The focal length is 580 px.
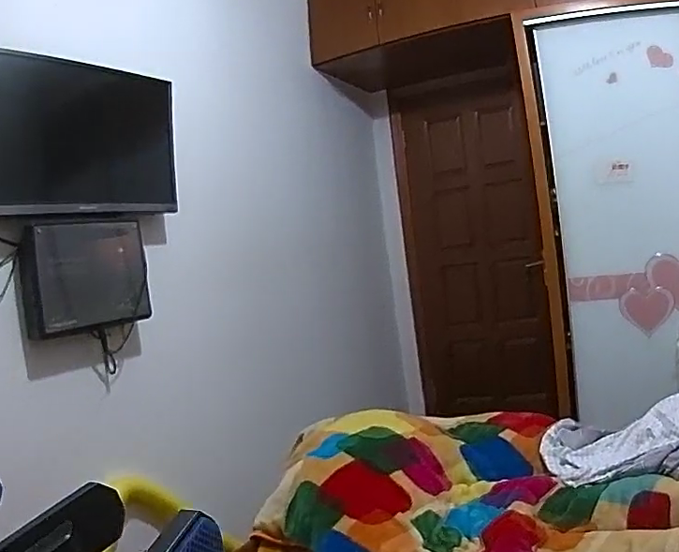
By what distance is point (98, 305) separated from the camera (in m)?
1.455

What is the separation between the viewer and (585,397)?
2.170 metres

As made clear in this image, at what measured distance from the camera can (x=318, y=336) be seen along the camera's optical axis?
8.267ft

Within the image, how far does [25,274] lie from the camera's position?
131.4 centimetres

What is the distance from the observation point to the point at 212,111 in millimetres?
2058

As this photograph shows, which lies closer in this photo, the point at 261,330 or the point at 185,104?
the point at 185,104

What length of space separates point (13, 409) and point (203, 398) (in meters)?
0.707

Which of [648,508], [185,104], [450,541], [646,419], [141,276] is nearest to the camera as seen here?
[648,508]

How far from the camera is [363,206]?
3.033m

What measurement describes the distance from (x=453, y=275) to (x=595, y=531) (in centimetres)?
227.7

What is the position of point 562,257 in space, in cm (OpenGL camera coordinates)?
(88.7, 8.8, -221.0)

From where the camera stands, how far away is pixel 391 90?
125.39 inches

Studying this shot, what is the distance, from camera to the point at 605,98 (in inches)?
82.01

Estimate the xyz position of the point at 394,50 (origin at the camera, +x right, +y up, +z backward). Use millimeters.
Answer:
(219, 1067, -2585)

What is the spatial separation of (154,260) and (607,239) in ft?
5.470

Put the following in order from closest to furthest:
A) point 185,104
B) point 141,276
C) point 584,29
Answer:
point 141,276 → point 185,104 → point 584,29

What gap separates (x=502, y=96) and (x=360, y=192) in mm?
900

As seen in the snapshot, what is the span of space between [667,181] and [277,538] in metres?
1.890

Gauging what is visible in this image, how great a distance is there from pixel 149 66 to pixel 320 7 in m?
1.196

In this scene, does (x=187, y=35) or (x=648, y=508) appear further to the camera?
(x=187, y=35)

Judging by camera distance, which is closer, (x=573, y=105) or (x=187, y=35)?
(x=187, y=35)

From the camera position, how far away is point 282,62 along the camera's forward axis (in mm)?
2488

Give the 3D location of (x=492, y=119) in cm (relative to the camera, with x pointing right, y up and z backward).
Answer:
(76.6, 83.5, -289.6)
